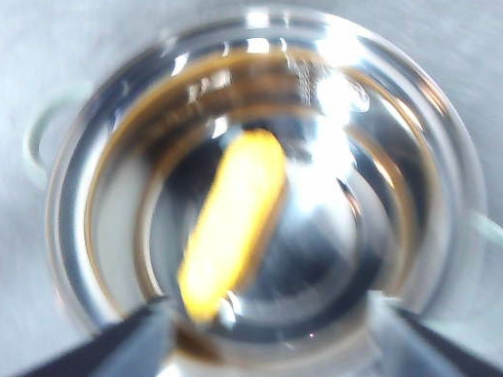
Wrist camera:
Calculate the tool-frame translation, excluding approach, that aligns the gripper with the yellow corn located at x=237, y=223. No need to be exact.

left by 0.03m and down by 0.03m

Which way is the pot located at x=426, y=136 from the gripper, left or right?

right

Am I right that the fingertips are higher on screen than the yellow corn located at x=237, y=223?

no

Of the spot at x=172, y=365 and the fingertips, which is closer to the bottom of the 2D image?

the spot at x=172, y=365

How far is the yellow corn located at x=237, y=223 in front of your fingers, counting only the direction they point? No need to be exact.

0.15m

